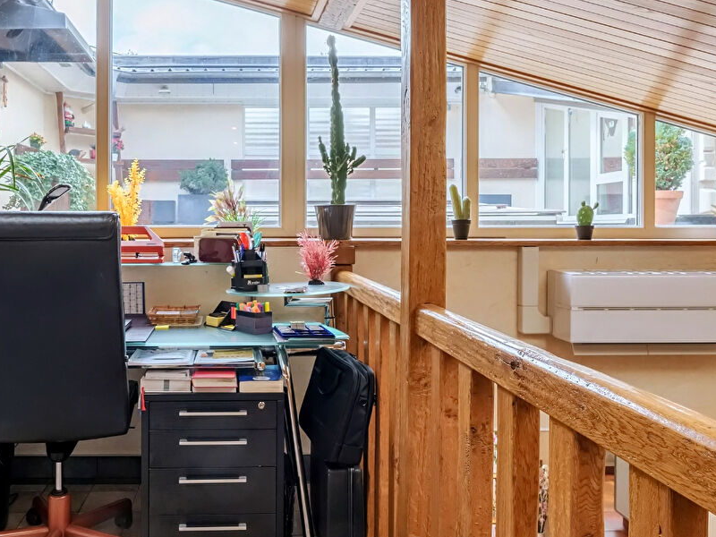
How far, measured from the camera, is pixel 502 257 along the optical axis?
3.81 m

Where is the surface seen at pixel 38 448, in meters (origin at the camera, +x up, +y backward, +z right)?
(-0.86, -3.01, -1.52)

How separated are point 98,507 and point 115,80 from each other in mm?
2222

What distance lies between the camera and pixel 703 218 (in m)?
4.32

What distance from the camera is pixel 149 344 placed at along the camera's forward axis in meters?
2.40

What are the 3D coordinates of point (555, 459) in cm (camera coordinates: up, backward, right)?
(-29, -110, 29)

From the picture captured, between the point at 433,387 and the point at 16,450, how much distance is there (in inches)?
89.7

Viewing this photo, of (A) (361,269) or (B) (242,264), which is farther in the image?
(A) (361,269)

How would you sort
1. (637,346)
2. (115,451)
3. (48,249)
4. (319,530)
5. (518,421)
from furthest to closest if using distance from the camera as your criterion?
(637,346), (115,451), (319,530), (48,249), (518,421)

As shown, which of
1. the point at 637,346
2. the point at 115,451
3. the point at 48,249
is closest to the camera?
the point at 48,249

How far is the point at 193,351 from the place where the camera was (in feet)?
8.13

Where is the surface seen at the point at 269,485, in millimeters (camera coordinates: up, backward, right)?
(-748, -2314, -316)

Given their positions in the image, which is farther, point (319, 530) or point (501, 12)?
point (501, 12)

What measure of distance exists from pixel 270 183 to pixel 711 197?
8.50 ft

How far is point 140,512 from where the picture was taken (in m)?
2.37

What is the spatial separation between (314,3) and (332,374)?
80.6 inches

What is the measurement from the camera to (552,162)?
4132mm

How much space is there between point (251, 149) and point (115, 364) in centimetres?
191

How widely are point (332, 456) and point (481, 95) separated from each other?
2472 millimetres

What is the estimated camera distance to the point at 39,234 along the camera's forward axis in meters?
1.96

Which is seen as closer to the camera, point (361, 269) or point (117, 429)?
point (117, 429)

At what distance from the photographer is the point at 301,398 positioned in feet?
11.6

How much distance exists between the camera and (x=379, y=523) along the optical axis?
2.39m
